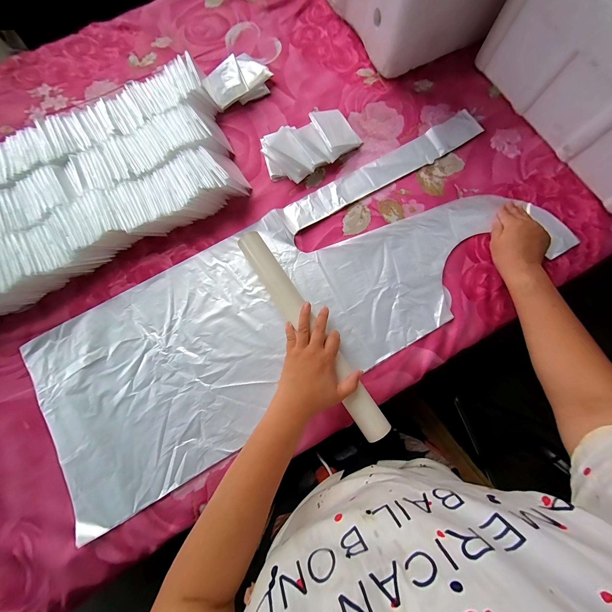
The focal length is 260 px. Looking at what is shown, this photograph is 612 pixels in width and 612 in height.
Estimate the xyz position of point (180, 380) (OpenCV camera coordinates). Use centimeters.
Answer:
(-19.5, 11.7, 40.5)

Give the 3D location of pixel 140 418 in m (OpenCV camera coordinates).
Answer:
(-0.251, 0.171, 0.393)

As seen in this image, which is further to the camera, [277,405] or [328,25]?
[328,25]

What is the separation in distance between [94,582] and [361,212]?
2.213 feet

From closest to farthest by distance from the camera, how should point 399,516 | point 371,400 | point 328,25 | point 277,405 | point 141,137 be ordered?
1. point 399,516
2. point 277,405
3. point 371,400
4. point 141,137
5. point 328,25

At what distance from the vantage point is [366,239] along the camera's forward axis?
1.460 feet

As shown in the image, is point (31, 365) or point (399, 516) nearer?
point (399, 516)

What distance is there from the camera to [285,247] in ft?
1.464

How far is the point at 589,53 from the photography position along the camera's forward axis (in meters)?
0.367

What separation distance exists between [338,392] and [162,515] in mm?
309

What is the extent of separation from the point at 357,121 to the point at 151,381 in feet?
1.914

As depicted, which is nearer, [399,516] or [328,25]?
[399,516]

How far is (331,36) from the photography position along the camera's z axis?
53.0cm

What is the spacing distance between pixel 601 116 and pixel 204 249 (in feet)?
2.136

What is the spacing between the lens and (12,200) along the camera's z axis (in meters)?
0.416

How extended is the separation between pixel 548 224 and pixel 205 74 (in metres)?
0.682

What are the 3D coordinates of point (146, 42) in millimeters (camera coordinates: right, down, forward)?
(-326, -538, 530)

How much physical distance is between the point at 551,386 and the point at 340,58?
2.226 ft

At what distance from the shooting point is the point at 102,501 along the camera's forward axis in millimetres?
370

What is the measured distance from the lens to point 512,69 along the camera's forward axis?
17.84 inches

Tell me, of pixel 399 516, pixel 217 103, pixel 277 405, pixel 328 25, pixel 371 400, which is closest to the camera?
pixel 399 516

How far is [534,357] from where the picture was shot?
0.358m

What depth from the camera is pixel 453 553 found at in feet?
0.617
